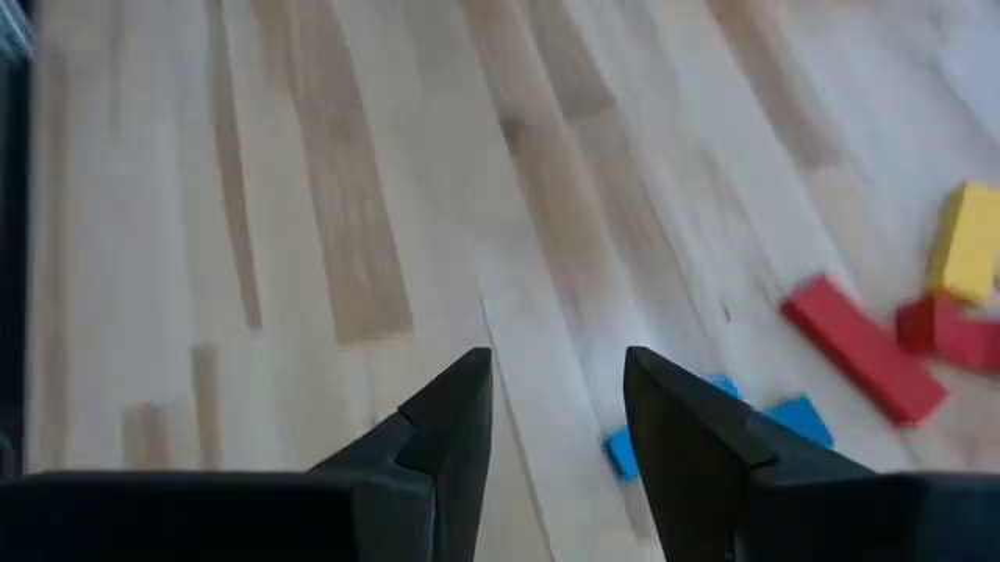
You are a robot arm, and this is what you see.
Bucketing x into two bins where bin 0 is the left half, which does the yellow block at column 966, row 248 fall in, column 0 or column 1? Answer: column 1
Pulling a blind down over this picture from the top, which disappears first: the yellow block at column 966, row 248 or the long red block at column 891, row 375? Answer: the yellow block
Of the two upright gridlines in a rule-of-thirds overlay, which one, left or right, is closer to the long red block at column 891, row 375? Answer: right
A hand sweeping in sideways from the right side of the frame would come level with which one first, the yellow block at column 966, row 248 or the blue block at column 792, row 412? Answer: the yellow block
